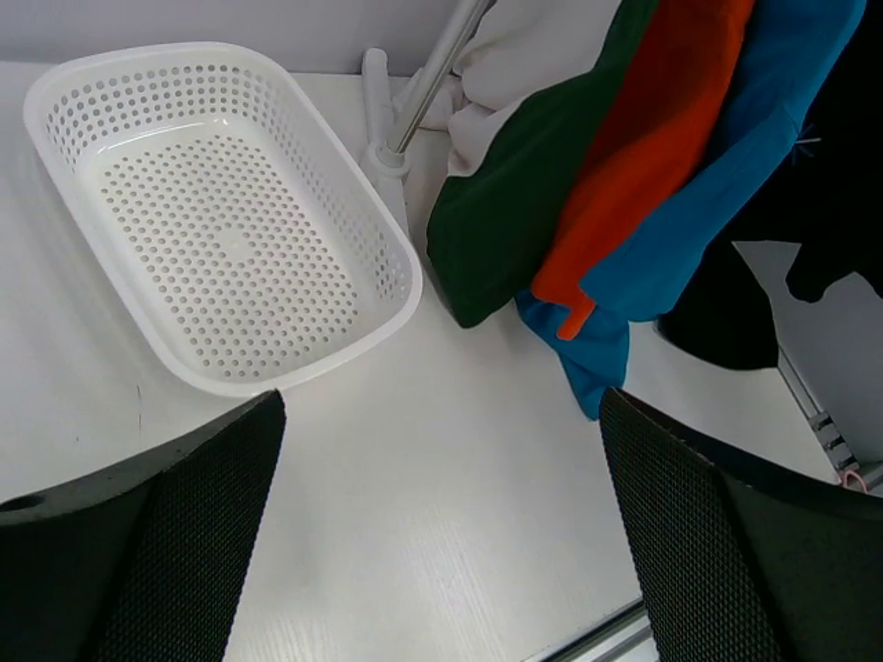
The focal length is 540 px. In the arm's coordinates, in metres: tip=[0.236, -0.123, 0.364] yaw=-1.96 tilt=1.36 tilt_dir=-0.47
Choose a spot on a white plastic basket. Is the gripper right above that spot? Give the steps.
White plastic basket: pixel (258, 262)
Spot straight below the gripper: (302, 536)
Error right in the image ≈ -0.071 m
Error up in the image ≈ 0.254 m
Image right, in the arm's axes = (cos(yaw), sin(yaw)) = (cos(-1.96), sin(-1.96)) = (-0.379, -0.925)
Image up, in the arm's axes = (-sin(yaw), cos(yaw)) = (0.925, -0.379)
Move = error right × image right + error up × image up = -0.071 × (-0.379, -0.925) + 0.254 × (0.925, -0.379) = (0.262, -0.031) m
Goal = tip + move = (0.236, -0.123) + (0.262, -0.031) = (0.498, -0.154) m
Length of the move = √(0.262² + (-0.031)²) = 0.264 m
Lined up (within 0.02 m)? 0.264 ≥ 0.02, so no
